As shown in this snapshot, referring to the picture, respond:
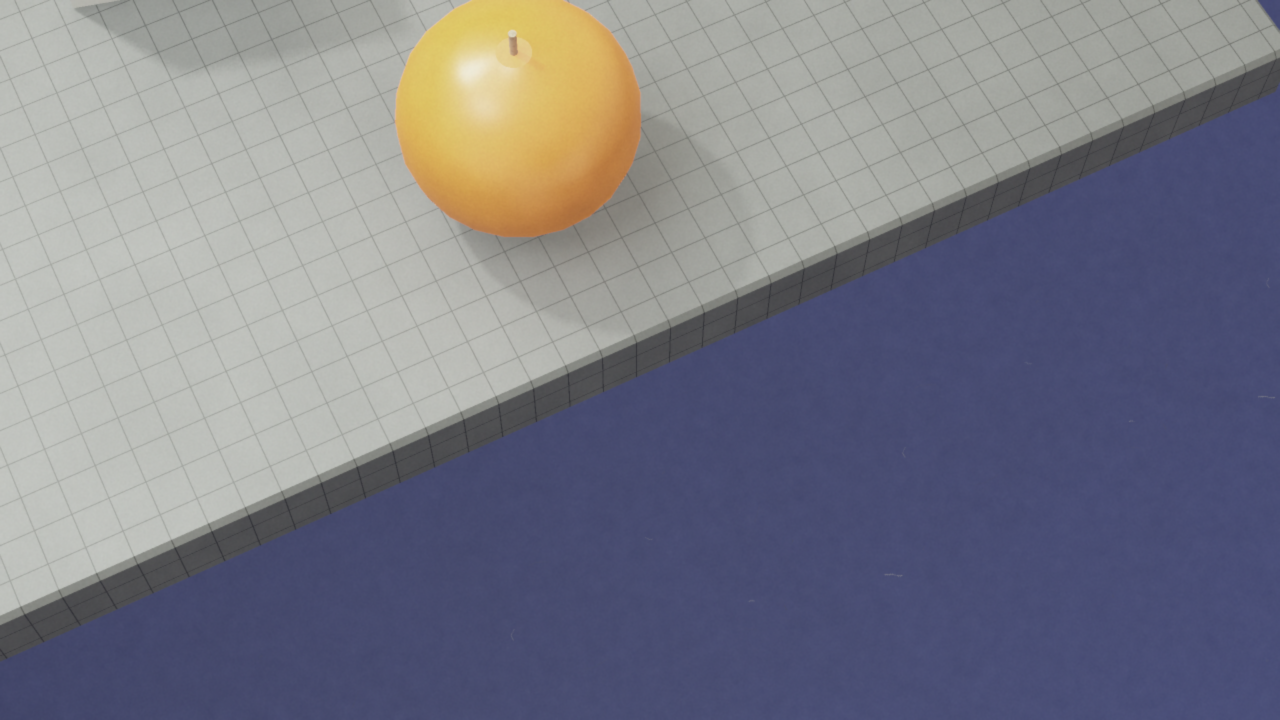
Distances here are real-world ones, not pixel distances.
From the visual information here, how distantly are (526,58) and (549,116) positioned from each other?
0.063 feet

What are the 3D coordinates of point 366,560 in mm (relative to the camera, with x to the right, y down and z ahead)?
(-180, 132, 1521)

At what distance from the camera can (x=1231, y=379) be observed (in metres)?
1.581

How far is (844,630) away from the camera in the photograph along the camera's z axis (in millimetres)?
1502

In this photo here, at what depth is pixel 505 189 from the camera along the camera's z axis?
70.3 cm

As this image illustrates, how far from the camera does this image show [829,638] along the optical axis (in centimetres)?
149.9

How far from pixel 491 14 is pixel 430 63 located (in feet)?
0.079

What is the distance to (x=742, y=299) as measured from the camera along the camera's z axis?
0.749 metres

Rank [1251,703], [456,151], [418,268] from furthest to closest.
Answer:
[1251,703] > [418,268] > [456,151]

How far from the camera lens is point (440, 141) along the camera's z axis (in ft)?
2.303

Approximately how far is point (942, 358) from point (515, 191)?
919mm

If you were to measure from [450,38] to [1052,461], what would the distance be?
36.46 inches

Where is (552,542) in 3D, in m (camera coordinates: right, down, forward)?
(-0.058, 0.121, 1.527)

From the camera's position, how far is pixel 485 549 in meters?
1.525

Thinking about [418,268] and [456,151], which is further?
[418,268]

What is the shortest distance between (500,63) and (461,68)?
0.012 metres

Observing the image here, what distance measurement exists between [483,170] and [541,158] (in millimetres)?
18

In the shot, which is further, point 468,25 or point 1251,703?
point 1251,703

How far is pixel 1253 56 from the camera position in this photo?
2.575ft

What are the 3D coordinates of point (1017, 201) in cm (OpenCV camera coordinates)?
(12.9, -5.4, 78.7)

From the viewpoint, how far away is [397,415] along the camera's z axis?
2.380 feet

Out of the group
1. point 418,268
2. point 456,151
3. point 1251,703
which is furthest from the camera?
point 1251,703

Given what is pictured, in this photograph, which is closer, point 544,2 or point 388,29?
point 544,2
